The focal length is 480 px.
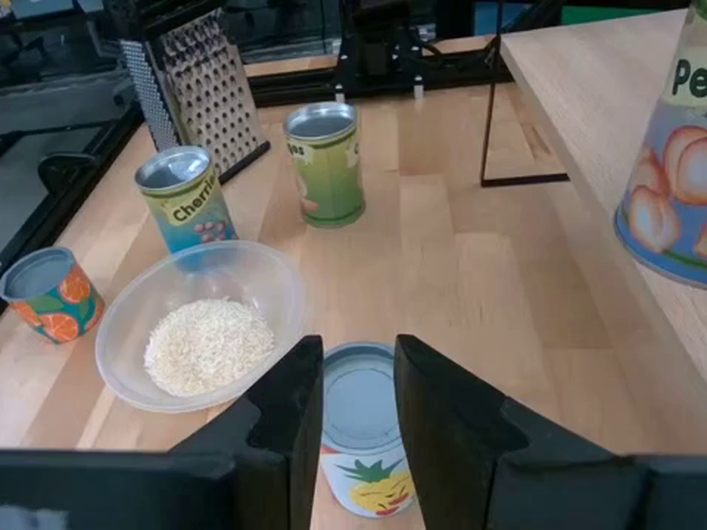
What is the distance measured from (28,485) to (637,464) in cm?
4.7

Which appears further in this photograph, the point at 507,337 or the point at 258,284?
the point at 258,284

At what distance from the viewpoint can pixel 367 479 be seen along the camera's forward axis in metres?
0.24

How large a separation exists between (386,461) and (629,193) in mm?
160

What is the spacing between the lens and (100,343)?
338mm

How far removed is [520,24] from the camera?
0.63 meters

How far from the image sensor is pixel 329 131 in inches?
16.72

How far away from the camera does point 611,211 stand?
0.23 meters

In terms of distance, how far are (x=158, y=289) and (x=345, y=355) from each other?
0.21m

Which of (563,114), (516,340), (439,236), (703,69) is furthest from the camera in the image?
(439,236)

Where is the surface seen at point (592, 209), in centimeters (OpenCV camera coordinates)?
(11.4, -2.6, 23.8)

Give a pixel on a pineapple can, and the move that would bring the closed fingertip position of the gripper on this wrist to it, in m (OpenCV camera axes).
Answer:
(360,442), offset (0.002, 0.065, 0.118)

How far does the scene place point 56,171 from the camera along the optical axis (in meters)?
0.58

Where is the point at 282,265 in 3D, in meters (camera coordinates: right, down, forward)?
(-0.060, 0.001, 0.392)

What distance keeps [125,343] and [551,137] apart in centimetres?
33.3

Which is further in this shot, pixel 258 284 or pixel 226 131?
pixel 226 131

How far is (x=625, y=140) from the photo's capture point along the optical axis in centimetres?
26.5

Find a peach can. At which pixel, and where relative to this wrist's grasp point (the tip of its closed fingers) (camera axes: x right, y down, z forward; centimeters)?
(706,147), offset (11.4, -5.8, 5.5)

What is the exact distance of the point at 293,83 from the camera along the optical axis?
70.7 centimetres
